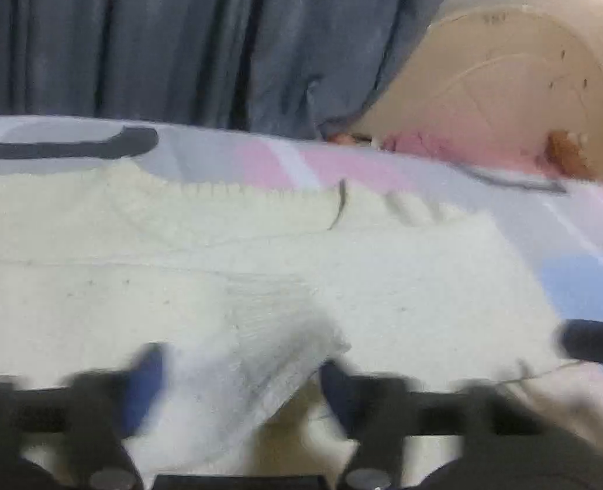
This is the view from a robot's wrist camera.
the spot at pixel (558, 6) range from camera:
1362 millimetres.
distance camera to the spot at pixel (561, 214):
453 millimetres.
closest between the sweater located at (19, 301) and the spot at pixel (355, 14):
The sweater located at (19, 301).
depth offset the spot at pixel (382, 55) relative to the spot at pixel (42, 129):
943 millimetres.
true distance the spot at pixel (355, 14) to the spot at pixel (207, 300):
1161 millimetres.
